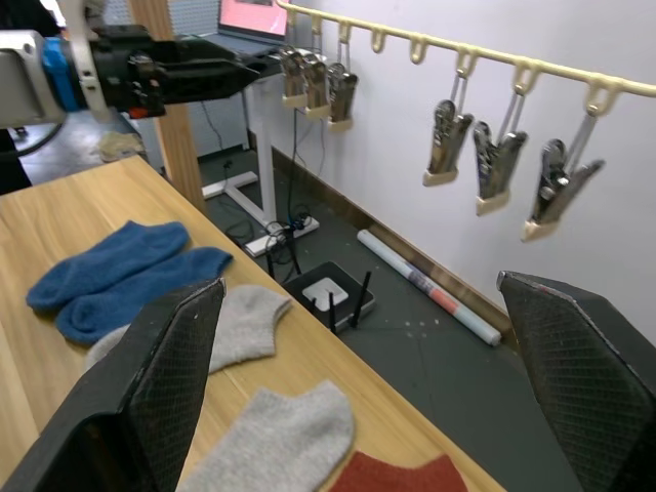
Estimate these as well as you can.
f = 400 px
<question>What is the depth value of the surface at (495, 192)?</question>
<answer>25.8 centimeters</answer>
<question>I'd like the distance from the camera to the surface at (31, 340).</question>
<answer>40.4 centimeters</answer>
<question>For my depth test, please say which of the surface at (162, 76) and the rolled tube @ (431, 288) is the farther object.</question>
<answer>the rolled tube @ (431, 288)</answer>
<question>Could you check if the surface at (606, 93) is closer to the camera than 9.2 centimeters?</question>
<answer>no</answer>
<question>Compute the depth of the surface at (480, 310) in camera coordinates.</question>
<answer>120.7 centimeters</answer>
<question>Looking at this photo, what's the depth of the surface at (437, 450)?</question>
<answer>32.2 centimeters</answer>
